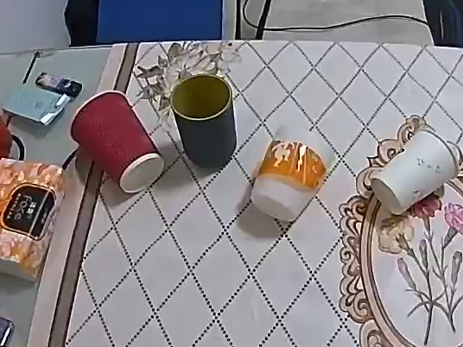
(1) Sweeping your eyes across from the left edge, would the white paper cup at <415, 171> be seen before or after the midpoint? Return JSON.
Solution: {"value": "after"}
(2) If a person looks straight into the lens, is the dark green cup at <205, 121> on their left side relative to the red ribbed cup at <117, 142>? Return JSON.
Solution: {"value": "yes"}
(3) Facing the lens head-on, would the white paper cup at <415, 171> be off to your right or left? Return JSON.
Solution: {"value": "left"}
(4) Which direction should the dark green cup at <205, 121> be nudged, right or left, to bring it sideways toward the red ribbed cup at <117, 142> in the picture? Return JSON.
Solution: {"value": "left"}
